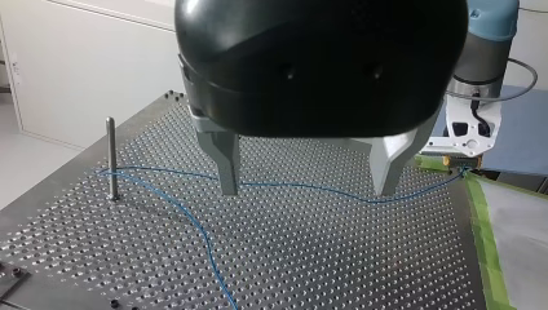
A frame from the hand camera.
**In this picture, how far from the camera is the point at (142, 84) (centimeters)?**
~165.3 cm

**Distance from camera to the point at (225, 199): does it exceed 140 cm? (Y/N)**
N

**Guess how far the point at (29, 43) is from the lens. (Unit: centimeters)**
~167.0 cm

